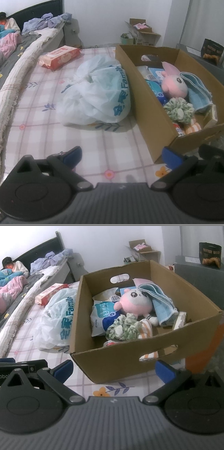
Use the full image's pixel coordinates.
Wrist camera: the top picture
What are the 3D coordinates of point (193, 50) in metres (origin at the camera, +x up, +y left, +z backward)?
(0.633, -0.803, -0.984)

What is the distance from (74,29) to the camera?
5.227 ft

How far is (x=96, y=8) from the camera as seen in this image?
54.94 inches

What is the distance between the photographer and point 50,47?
86.8cm

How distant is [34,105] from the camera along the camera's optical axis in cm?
35.7

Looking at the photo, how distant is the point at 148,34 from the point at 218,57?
994 mm

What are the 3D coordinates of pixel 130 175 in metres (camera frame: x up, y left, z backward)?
(-0.128, -0.035, -0.231)

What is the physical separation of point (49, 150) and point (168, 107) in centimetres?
30.0

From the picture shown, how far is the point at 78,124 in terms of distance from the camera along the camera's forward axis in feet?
0.942

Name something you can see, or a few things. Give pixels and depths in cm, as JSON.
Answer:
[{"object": "pink plush toy", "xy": [174, 84], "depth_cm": 31.6}, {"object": "red wipes pack", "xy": [59, 57], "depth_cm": 48.2}, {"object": "green scrunchie", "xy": [179, 110], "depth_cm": 26.6}, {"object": "cardboard box", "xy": [148, 110], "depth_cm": 23.6}, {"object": "checked bed sheet", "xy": [52, 131], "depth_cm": 29.8}, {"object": "white plastic bag", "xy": [97, 96], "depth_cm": 24.6}]

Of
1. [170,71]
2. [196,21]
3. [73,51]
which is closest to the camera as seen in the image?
[170,71]

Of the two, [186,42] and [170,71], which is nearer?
[170,71]

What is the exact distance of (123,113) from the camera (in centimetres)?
27.7

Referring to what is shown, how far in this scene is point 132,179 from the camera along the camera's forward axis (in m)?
0.227

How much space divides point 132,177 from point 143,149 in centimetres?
6.8

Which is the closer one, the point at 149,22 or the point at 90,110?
the point at 90,110

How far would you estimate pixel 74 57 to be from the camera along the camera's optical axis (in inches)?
22.29

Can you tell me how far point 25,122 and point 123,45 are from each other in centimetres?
39.1
